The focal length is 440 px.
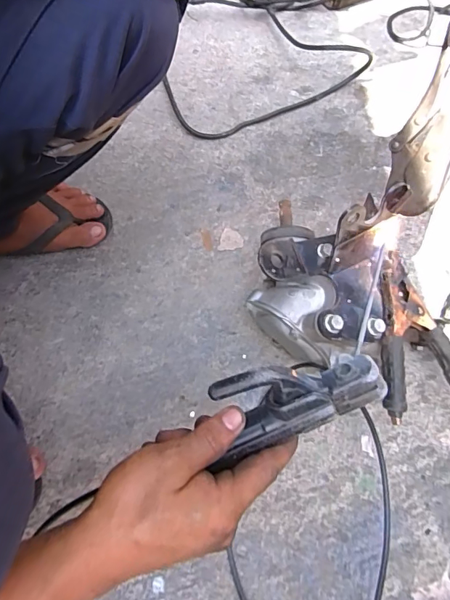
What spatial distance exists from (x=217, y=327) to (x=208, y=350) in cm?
2.9

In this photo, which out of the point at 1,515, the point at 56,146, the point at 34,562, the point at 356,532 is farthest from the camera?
the point at 356,532

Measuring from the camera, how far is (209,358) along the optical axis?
57.0cm

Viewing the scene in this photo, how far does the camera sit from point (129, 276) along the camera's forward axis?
599 mm

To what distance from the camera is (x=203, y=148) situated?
26.37 inches

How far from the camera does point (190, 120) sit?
0.687 meters

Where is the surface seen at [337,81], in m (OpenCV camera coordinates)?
(0.205, -0.400, 0.728)

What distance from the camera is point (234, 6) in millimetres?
775

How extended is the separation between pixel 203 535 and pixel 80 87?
0.306m

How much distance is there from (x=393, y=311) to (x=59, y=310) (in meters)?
0.402

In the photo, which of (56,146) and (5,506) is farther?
(56,146)

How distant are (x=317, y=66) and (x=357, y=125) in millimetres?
157

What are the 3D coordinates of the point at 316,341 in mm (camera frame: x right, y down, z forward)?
(95, 33, 486)

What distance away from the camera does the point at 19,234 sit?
1.870 ft

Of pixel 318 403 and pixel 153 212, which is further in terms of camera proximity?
pixel 153 212

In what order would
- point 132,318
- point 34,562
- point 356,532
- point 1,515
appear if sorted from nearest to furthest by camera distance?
point 1,515 → point 34,562 → point 356,532 → point 132,318

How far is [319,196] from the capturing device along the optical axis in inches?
25.47

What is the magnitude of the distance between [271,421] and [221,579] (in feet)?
0.792

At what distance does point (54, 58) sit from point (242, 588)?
0.506 meters

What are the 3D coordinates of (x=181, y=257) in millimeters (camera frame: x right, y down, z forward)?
(-60, -68, 609)

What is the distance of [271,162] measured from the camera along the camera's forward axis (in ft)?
2.178

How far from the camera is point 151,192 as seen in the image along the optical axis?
641 millimetres

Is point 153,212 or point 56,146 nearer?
point 56,146
